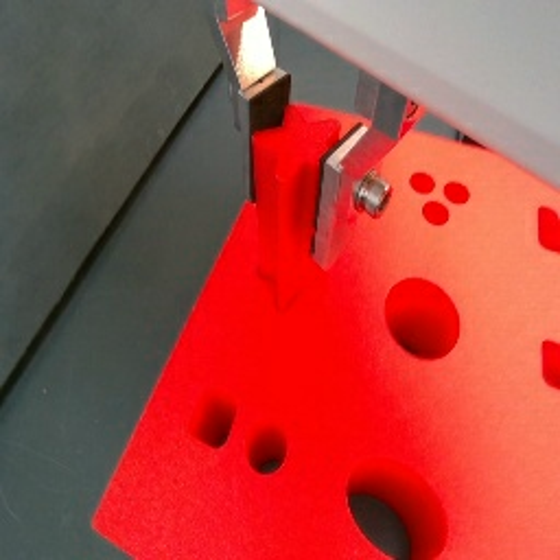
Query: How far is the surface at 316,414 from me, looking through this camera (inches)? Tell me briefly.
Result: The camera is separated from the surface at 316,414 by 5.9 in.
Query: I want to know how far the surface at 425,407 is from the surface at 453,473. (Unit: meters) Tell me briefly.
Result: From the surface at 425,407 to the surface at 453,473 it is 0.021 m.
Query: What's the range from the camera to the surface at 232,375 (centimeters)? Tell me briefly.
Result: The surface at 232,375 is at a depth of 15.9 cm.
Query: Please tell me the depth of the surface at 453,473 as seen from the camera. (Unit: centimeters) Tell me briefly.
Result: From the viewpoint of this photo, the surface at 453,473 is 13.6 cm away.
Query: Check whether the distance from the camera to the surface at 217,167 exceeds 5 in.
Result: Yes
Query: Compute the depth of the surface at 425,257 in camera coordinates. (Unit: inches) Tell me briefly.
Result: The surface at 425,257 sits 7.3 in from the camera.
